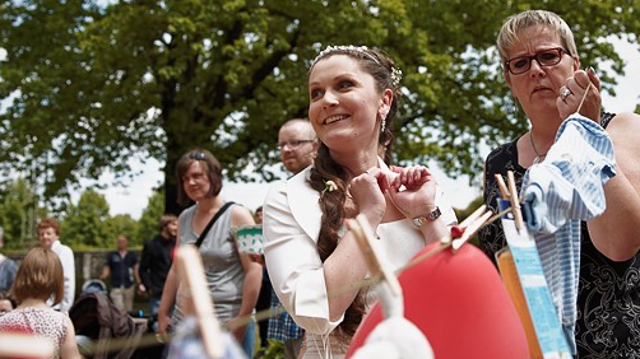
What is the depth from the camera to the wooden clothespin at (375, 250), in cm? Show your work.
Opposite edges: (358, 214), (400, 294)
True size parallel to the image plane ≈ 12.9 cm
Size in pixels = sqrt((400 - 358)^2 + (294 - 214)^2) = 90 px
Focal length ≈ 730 px
Depth = focal length * true size / size in pixels = 730 * 12.9 / 90 = 104.6 cm
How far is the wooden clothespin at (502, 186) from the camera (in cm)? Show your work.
Opposite edges: (497, 173), (507, 199)
True size parallel to the image plane ≈ 5.6 cm
Size in pixels = sqrt((507 - 497)^2 + (199 - 173)^2) = 28 px
Depth = focal length * true size / size in pixels = 730 * 5.6 / 28 = 146.0 cm
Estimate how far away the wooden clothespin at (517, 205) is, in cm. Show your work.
Opposite edges: (508, 171), (521, 232)
True size parallel to the image plane ≈ 12.0 cm
Size in pixels = sqrt((521 - 508)^2 + (232 - 171)^2) = 62 px
Depth = focal length * true size / size in pixels = 730 * 12.0 / 62 = 141.3 cm
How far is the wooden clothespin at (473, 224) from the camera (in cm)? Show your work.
Opposite edges: (450, 246), (490, 210)
True size parallel to the image plane ≈ 9.9 cm
Size in pixels = sqrt((490 - 450)^2 + (246 - 210)^2) = 54 px
Depth = focal length * true size / size in pixels = 730 * 9.9 / 54 = 133.8 cm
